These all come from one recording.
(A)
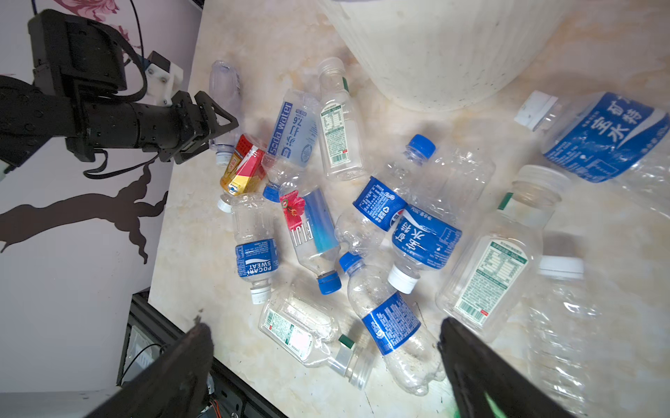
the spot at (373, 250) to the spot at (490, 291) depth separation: 8 cm
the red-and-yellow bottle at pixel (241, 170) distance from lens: 38 cm
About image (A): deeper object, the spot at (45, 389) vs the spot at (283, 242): the spot at (45, 389)
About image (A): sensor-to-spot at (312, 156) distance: 39 cm
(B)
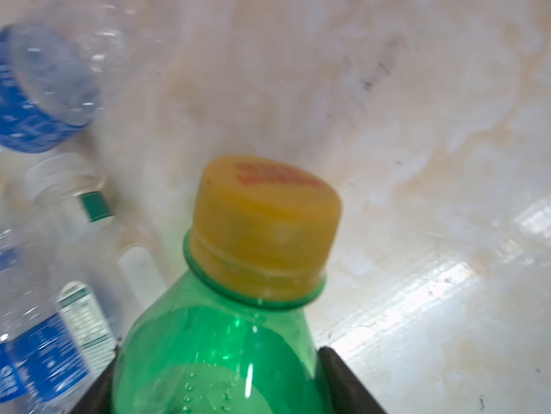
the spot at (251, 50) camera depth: 17 cm
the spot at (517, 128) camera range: 15 cm
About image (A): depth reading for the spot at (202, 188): 51 cm
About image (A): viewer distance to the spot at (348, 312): 34 cm
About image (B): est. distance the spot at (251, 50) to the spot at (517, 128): 13 cm
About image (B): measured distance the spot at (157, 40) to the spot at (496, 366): 26 cm
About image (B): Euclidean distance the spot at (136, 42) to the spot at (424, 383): 26 cm
